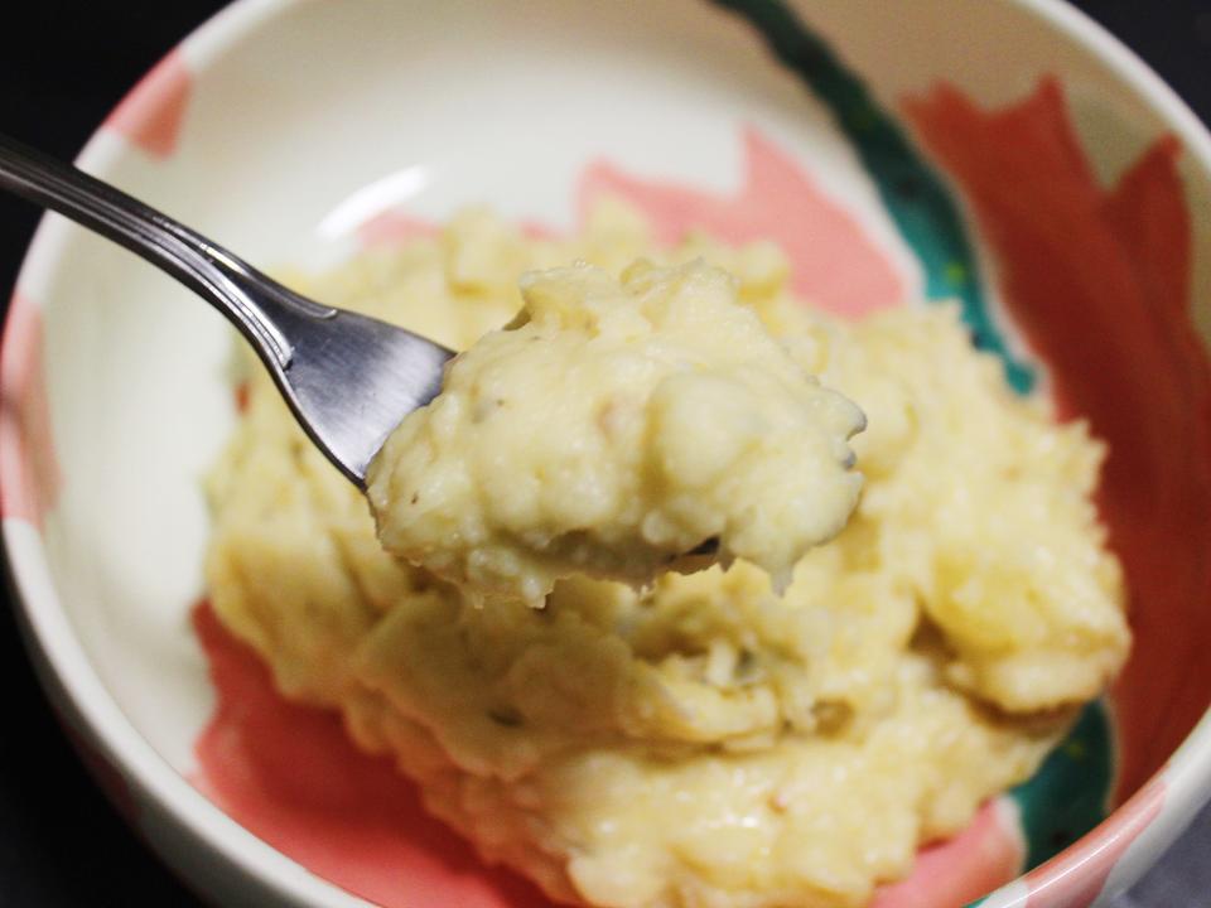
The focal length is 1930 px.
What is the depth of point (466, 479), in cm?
19.5
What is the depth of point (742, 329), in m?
0.201
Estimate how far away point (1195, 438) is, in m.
0.257
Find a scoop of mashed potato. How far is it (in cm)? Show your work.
Location: (617, 442)
Endpoints: (367, 483), (855, 407)
Size in pixels = sqrt((855 - 367)^2 + (483 - 407)^2) = 494 px
Physical size ≈ 5.0 cm
Depth = focal length * physical size / size in pixels = 1930 * 5.0 / 494 = 19.5 cm
